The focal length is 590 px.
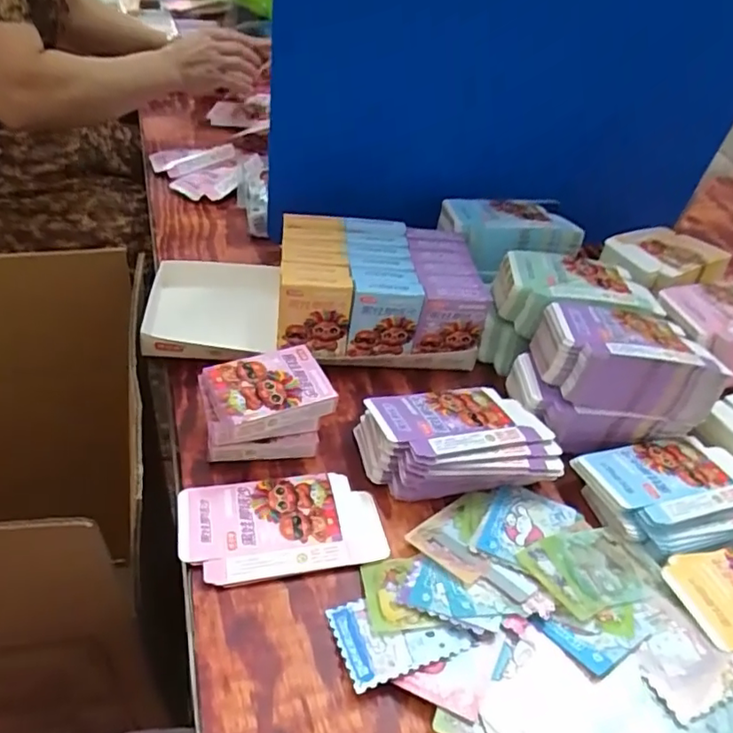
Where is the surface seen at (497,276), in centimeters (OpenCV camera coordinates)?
(14.2, -9.8, 64.2)

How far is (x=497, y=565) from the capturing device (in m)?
0.432

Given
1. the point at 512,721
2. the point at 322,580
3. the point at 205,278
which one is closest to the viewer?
the point at 512,721

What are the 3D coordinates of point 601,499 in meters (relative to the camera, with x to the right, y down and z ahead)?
(0.194, 0.109, 0.486)

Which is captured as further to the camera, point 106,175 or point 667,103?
point 106,175

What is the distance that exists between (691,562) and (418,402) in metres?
0.242

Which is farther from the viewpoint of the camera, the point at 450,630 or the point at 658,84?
the point at 658,84

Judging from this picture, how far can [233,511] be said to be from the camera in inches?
17.98

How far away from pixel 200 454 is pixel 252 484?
0.058 m

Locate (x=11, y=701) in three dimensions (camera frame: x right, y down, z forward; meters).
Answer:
(-0.353, 0.334, 0.590)

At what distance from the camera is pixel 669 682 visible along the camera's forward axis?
0.372 meters

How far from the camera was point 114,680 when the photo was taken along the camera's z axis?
2.027 feet

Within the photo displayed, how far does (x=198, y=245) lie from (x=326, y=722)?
56.3 centimetres

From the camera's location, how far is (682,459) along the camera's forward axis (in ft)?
1.694

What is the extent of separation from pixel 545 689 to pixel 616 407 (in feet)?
0.823

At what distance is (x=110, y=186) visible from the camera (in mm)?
861

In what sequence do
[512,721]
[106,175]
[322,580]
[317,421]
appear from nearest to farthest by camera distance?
[512,721] < [322,580] < [317,421] < [106,175]

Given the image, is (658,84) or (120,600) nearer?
(120,600)

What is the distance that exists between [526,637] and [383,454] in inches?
6.60

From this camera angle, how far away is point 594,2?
1.657ft

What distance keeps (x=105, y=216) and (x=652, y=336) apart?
71.8cm

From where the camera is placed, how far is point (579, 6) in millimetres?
495

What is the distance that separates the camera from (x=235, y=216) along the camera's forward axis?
783 millimetres
